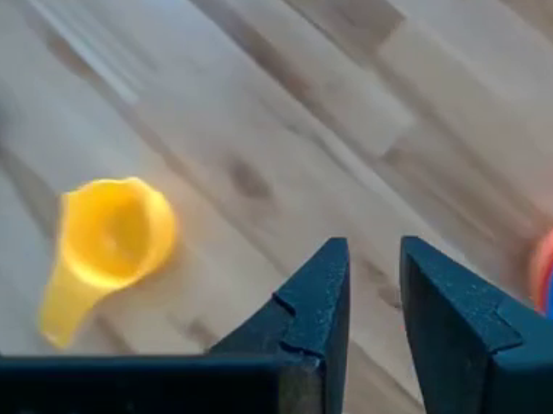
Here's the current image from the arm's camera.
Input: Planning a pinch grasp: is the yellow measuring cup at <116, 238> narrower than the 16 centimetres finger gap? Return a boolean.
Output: true
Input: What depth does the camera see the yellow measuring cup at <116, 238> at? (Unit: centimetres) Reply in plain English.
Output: Along the camera's viewing axis, the yellow measuring cup at <116, 238> is 34 centimetres out.
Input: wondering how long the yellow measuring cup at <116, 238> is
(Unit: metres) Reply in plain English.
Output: The estimate for the length of the yellow measuring cup at <116, 238> is 0.10 metres.
